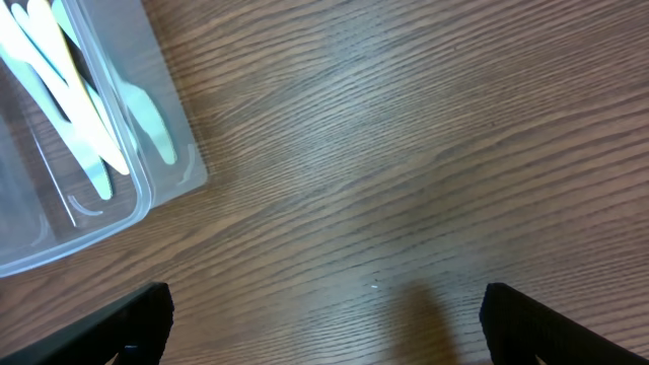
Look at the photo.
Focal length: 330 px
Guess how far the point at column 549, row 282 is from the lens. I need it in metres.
0.257
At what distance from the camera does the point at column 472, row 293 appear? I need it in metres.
0.270
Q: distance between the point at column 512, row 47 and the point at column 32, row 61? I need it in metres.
0.407
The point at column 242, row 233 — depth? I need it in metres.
0.301
